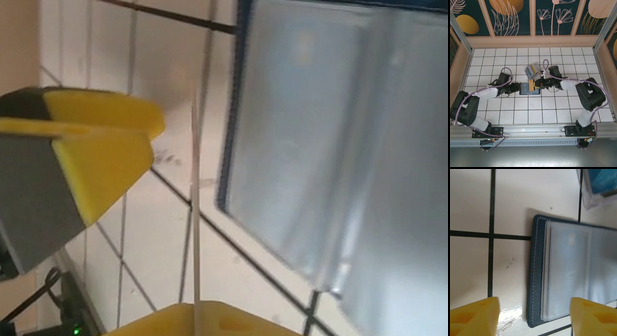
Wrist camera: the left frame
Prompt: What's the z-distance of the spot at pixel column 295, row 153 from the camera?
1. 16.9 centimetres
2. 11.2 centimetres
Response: 1. 16.9 centimetres

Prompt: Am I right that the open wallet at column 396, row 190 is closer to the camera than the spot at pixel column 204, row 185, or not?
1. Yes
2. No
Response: 1. Yes

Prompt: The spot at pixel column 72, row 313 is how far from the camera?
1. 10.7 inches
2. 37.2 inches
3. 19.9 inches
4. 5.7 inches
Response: 3. 19.9 inches

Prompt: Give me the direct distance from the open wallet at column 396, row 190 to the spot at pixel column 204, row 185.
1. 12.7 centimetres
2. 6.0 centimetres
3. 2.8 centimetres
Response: 1. 12.7 centimetres

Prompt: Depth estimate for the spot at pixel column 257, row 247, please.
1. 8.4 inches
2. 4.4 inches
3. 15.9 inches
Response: 1. 8.4 inches

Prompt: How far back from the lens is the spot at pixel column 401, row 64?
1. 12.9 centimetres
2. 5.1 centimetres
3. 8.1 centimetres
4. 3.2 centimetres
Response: 1. 12.9 centimetres

